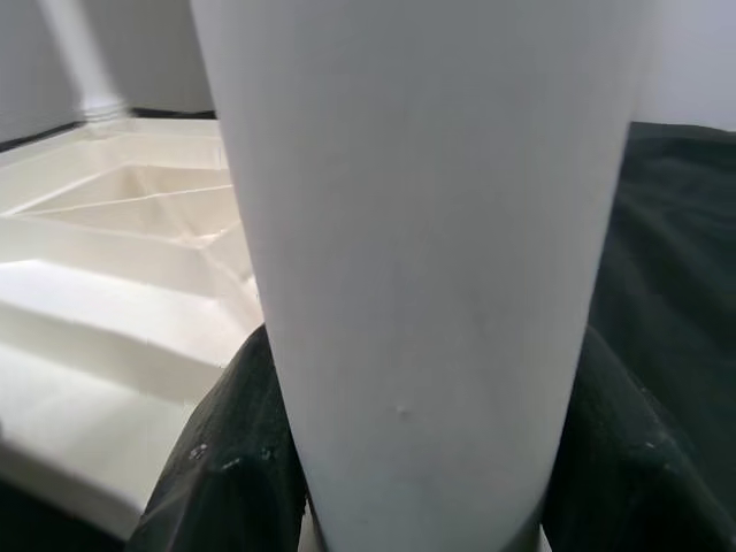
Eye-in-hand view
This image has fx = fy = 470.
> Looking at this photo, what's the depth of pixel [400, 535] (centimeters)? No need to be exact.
6 cm.
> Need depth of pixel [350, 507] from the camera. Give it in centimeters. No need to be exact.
6 cm or so.
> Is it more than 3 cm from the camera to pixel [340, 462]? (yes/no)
yes
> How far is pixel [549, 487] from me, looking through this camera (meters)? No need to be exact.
I'd estimate 0.06 m.
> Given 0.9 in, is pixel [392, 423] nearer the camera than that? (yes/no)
no
